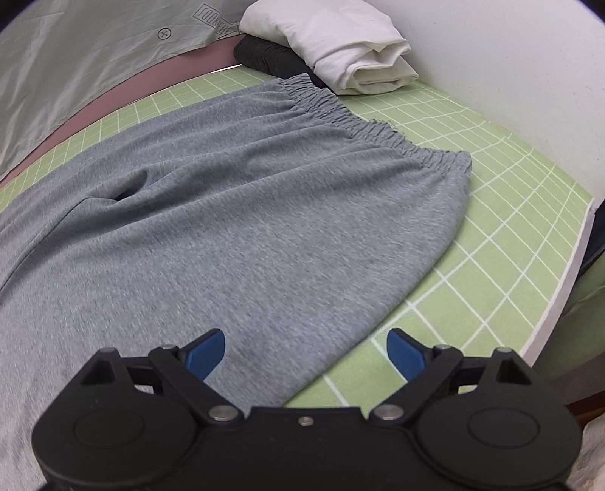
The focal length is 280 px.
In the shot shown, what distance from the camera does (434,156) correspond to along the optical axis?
264mm

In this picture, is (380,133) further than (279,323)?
Yes

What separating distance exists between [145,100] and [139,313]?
49.1 cm

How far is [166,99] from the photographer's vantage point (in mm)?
411

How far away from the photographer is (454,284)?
0.636 ft

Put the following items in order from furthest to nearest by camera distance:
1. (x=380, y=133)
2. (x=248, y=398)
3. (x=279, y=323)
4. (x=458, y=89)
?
(x=458, y=89), (x=380, y=133), (x=279, y=323), (x=248, y=398)

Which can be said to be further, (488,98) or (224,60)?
(224,60)

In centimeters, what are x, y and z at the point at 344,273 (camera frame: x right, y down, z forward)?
(2.4, 0.8, 19.5)

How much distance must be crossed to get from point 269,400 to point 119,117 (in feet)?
1.79

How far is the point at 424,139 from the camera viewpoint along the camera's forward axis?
315 mm

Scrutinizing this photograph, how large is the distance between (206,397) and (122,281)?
17.6cm

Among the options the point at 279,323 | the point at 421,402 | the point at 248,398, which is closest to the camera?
the point at 421,402

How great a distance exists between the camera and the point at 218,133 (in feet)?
0.95

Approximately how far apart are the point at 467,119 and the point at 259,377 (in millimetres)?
480

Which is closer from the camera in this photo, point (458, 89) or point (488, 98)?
point (488, 98)

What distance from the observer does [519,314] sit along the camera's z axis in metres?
0.18

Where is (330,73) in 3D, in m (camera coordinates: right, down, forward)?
(0.030, -0.266, 0.331)

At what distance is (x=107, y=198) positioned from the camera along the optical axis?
0.21 m

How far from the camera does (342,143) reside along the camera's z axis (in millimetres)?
283

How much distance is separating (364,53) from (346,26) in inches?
2.87

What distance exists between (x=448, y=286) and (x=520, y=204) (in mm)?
176

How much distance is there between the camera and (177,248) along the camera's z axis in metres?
0.20

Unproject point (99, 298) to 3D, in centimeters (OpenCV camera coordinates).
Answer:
(-16.6, 2.9, 17.7)
